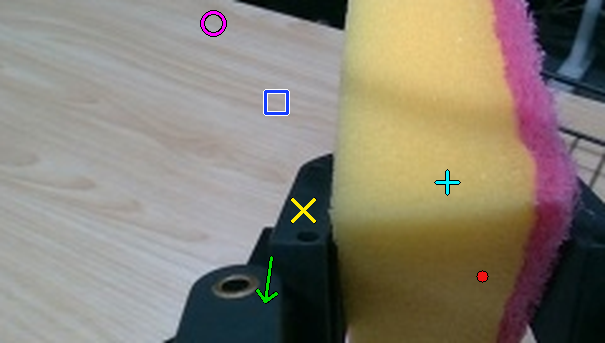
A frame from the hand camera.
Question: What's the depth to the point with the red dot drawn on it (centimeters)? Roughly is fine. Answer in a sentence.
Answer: The camera is separated from the point with the red dot drawn on it by 7 cm.

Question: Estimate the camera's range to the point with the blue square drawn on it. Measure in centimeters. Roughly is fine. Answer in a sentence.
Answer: Measured from the camera, the point with the blue square drawn on it is 40 cm away.

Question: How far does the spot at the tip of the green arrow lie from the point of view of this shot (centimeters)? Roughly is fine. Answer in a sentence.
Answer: The camera is separated from the spot at the tip of the green arrow by 7 cm.

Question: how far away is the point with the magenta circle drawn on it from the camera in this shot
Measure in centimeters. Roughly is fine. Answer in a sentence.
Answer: Relative to the camera, the point with the magenta circle drawn on it sits at a depth of 49 cm.

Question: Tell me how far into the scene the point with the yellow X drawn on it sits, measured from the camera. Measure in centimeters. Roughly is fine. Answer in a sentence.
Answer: The estimated depth of the point with the yellow X drawn on it from the camera is 8 cm.

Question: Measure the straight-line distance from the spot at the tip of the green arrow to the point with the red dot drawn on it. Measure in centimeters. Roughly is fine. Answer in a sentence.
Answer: The distance separating the spot at the tip of the green arrow and the point with the red dot drawn on it is roughly 3 cm.

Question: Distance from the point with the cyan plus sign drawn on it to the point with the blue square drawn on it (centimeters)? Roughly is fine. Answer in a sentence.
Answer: In the real scene, the point with the blue square drawn on it and the point with the cyan plus sign drawn on it are separated by 34 cm, point to point.

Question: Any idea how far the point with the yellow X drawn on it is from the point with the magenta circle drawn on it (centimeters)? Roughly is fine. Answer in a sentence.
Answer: A string stretched from the point with the yellow X drawn on it to the point with the magenta circle drawn on it would measure 44 cm.

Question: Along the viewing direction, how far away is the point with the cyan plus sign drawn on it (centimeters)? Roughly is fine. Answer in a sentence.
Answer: The point with the cyan plus sign drawn on it is at a depth of 6 cm.

